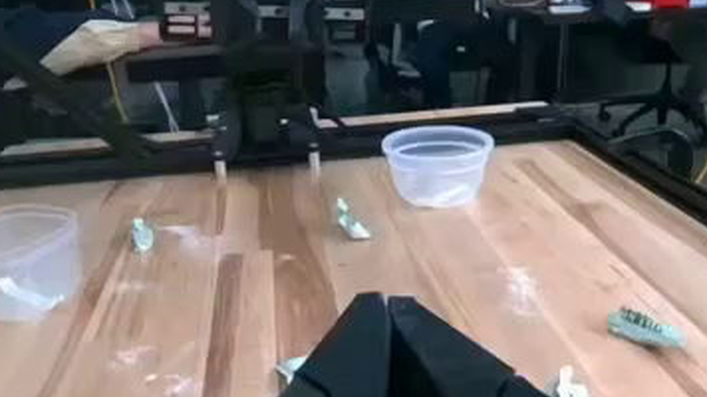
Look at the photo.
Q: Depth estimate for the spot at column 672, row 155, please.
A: Roughly 70.0 centimeters.
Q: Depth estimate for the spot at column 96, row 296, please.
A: Roughly 48.4 centimeters.
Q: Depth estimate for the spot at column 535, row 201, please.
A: Roughly 61.3 centimeters.
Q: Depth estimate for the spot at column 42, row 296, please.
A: Roughly 45.9 centimeters.
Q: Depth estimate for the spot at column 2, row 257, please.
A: Roughly 43.5 centimeters.
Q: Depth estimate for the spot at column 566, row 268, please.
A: Roughly 49.1 centimeters.
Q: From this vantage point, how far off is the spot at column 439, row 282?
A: Roughly 48.1 centimeters.
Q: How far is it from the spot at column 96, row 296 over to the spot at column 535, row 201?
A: Roughly 39.7 centimeters.
